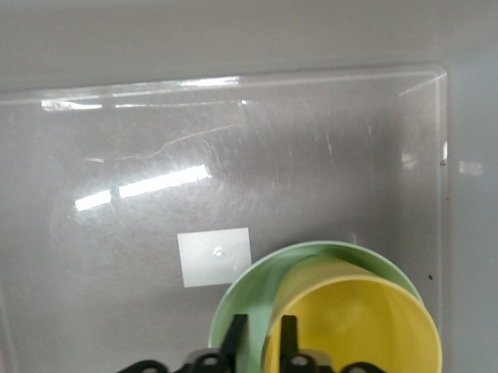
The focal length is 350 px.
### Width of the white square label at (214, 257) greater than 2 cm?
Yes

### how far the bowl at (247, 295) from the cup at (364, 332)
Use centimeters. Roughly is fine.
7

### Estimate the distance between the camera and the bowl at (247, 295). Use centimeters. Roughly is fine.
21

